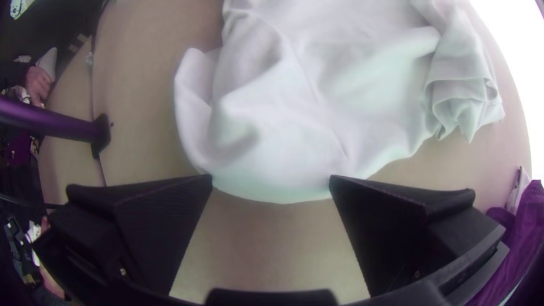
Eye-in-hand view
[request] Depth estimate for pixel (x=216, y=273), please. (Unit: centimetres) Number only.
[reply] 15.3
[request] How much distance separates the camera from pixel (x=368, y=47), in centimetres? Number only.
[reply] 14.7
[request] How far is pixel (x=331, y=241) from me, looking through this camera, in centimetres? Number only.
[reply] 15.1
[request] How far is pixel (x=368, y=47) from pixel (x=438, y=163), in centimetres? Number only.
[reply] 14.4
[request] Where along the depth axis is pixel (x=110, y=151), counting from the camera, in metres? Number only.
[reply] 0.184
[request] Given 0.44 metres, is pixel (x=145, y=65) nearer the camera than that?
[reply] Yes.
